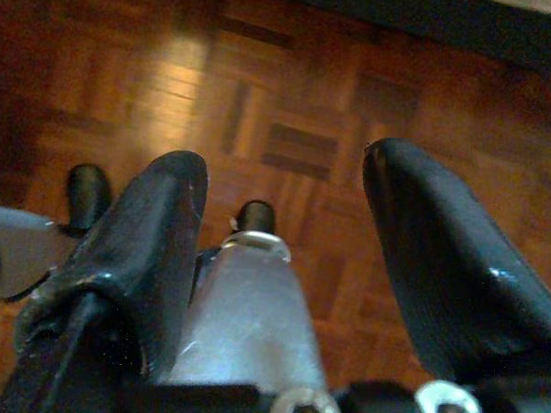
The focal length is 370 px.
In this image, is the floor located at <287, 102> over 110 cm away from the camera? Return a boolean.
False
distance camera pixel <343, 129>
66.3 cm.
Determine whether pixel <523, 181> or pixel <144, 372> is closer to the camera.
Pixel <144, 372>.
Between pixel <301, 81> and pixel <368, 384>, which is at greater depth?
Pixel <301, 81>.
